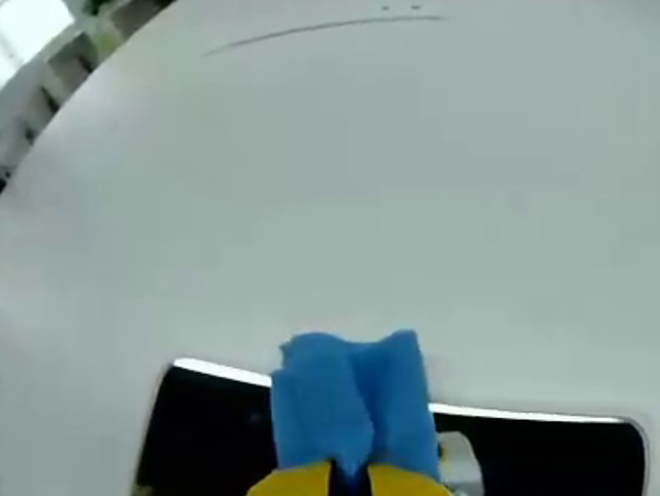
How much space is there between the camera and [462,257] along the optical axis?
0.16m

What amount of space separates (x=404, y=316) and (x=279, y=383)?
0.06 metres

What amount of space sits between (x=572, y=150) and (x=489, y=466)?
0.19 meters

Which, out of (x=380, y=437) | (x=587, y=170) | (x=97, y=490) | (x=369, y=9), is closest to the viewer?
(x=380, y=437)

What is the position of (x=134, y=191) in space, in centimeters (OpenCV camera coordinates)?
(-16.3, -5.3, 26.8)

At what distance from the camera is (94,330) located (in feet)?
0.65

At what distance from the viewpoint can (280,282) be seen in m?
0.18

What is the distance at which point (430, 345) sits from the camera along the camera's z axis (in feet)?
0.46

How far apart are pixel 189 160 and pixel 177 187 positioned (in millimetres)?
29

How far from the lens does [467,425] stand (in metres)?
0.12

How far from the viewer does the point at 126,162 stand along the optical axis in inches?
11.92

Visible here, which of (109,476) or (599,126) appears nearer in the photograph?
(109,476)

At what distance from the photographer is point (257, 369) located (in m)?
0.15

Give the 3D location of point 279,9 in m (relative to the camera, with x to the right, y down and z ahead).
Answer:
(-0.075, -0.363, 0.448)

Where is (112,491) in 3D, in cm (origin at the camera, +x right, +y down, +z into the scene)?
(-12.0, 12.6, 13.3)

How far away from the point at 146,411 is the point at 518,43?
15.98 inches

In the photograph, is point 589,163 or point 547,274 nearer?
point 547,274

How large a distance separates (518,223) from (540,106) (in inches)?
4.51

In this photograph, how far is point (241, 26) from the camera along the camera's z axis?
17.48 inches

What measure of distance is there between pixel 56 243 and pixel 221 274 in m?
0.22

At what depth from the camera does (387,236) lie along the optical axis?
0.18m

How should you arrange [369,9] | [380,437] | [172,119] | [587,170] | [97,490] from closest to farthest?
[380,437] → [97,490] → [587,170] → [172,119] → [369,9]

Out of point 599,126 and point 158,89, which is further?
point 158,89
